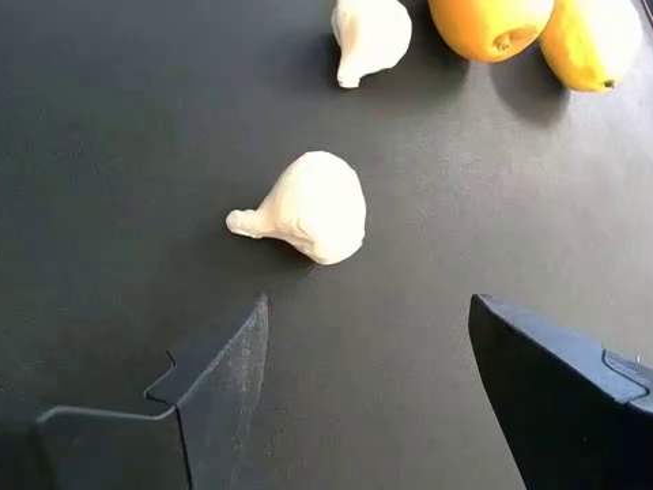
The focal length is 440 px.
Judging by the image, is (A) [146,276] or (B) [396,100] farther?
(B) [396,100]

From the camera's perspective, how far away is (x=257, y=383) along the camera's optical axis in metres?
0.095

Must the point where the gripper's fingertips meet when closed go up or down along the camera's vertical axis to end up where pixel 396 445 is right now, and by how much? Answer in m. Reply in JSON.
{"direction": "down", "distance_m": 0.047}

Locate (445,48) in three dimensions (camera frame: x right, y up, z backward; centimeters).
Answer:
(6.3, 10.3, -23.1)

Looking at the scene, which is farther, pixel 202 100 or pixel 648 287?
pixel 648 287

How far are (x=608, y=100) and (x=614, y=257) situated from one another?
0.130 m

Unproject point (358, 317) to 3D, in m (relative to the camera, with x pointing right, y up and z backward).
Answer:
(0.011, -0.025, -0.154)

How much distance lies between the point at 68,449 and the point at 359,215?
0.107 metres

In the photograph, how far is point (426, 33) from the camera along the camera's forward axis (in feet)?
0.743

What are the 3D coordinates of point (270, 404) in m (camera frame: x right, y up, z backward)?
(-0.016, -0.047, -0.130)

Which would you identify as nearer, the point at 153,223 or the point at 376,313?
the point at 153,223

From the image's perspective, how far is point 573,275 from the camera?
0.717ft

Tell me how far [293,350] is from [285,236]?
0.036 metres

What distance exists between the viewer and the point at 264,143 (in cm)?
15.9

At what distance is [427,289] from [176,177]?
3.93 inches

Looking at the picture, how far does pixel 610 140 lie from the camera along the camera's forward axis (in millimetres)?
283

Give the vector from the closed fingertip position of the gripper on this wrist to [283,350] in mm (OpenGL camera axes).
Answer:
(-27, -14, -29)

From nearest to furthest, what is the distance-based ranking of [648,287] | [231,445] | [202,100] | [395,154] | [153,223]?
[231,445], [153,223], [202,100], [395,154], [648,287]

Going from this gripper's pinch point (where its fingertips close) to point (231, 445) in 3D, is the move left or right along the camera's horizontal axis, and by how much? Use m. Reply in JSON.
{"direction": "left", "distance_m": 0.031}

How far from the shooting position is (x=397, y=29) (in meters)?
0.171

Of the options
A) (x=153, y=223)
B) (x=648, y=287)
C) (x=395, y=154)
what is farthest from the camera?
(x=648, y=287)

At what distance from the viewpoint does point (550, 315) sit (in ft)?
0.659

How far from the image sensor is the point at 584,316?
212 millimetres

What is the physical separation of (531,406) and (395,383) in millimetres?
77

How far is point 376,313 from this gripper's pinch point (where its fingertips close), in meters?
0.049

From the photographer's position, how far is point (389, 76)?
0.663ft

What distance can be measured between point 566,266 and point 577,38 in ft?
0.425
